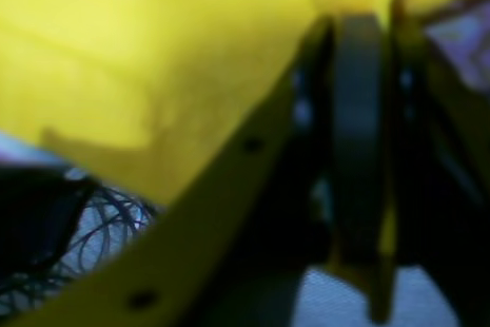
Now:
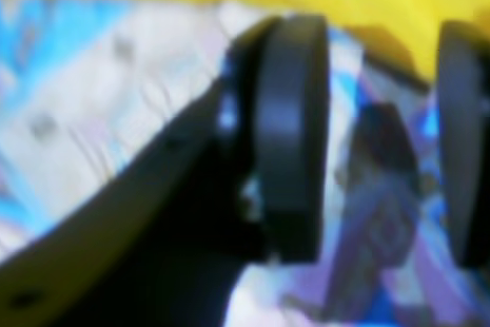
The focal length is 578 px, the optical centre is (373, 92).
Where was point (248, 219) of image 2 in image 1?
on the gripper
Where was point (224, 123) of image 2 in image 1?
on the gripper
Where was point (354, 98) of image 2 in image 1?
out of view
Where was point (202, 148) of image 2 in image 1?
on the gripper
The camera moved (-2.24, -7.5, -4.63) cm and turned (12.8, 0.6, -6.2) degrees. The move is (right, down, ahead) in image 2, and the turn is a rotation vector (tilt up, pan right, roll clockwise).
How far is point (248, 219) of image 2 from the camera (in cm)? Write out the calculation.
In image 1: it moves with the camera, so can't triangulate
Depth by eye ≈ 9.3 cm
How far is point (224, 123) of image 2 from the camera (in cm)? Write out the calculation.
In image 1: it moves with the camera, so can't triangulate
Depth by eye ≈ 8.6 cm
